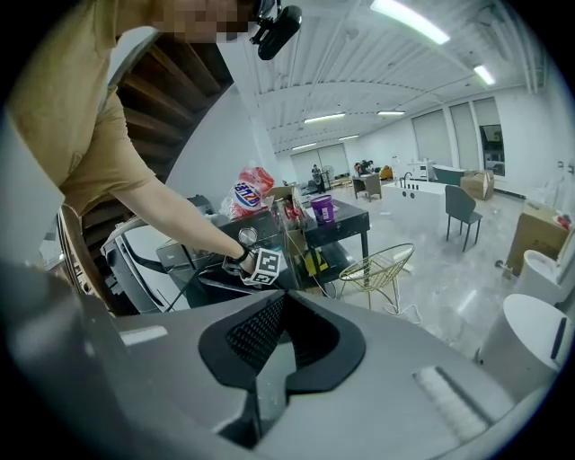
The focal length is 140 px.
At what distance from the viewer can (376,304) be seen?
1.008 metres

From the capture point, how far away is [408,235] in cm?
168.2

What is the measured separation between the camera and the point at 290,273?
21.36 inches

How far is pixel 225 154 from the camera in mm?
1594

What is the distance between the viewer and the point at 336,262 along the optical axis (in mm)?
1222

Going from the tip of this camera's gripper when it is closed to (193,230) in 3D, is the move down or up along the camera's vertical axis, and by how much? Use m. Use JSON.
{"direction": "up", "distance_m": 0.039}

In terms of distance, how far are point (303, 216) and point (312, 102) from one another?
3.154 metres

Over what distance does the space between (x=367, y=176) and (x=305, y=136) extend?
2.653 m

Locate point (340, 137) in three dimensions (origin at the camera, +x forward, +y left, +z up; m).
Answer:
(4.528, -2.007, 3.306)

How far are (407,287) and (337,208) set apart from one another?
1.060 metres

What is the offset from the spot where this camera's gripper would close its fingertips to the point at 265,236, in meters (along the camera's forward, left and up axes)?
(0.379, 0.077, 0.007)

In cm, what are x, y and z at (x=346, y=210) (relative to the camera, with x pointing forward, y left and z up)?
(105.9, -47.1, 10.8)

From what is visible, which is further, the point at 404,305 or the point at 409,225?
the point at 409,225

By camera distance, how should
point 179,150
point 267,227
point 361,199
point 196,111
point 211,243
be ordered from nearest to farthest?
point 211,243
point 267,227
point 196,111
point 179,150
point 361,199

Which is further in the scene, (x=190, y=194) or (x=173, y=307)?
(x=190, y=194)

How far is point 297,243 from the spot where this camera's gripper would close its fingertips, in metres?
1.071

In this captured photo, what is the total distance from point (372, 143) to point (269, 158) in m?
5.180

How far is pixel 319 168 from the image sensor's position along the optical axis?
504.9 cm

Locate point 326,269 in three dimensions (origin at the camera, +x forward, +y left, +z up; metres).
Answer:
(1.166, -0.342, -0.416)

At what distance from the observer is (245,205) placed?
497mm

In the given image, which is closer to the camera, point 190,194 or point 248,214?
point 248,214

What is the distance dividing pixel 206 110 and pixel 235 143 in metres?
0.648

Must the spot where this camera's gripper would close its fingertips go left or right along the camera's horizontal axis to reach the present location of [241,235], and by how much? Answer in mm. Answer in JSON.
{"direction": "left", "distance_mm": 158}

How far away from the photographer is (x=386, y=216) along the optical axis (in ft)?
8.153

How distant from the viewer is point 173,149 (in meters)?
1.404

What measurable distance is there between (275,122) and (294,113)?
1.949 feet

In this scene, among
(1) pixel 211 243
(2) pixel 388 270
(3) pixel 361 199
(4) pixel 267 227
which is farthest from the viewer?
(3) pixel 361 199
